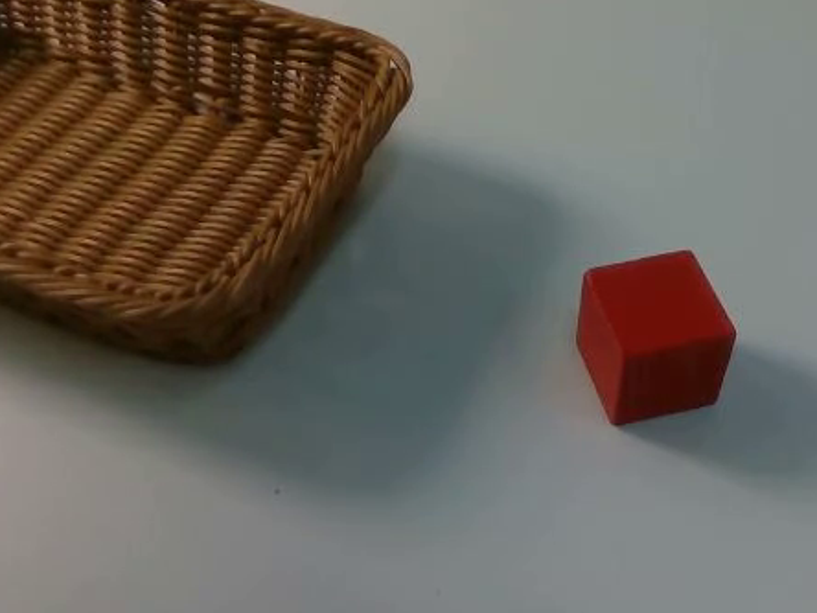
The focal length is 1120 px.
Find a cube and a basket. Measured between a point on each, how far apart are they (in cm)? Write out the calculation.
Cube: pixel (657, 334), depth ≈ 45.1 cm
Basket: pixel (195, 295), depth ≈ 44.9 cm
Gap in the image plane ≈ 18.5 cm
Depth gap = 45.1 − 44.9 = 0.2 cm
Straight-line distance = √(gap in the image plane² + depth gap²) = √(18.5² + 0.2²) = 18.5 cm
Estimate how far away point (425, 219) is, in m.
0.565
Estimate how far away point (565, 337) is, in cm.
51.6
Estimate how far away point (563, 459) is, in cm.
47.1
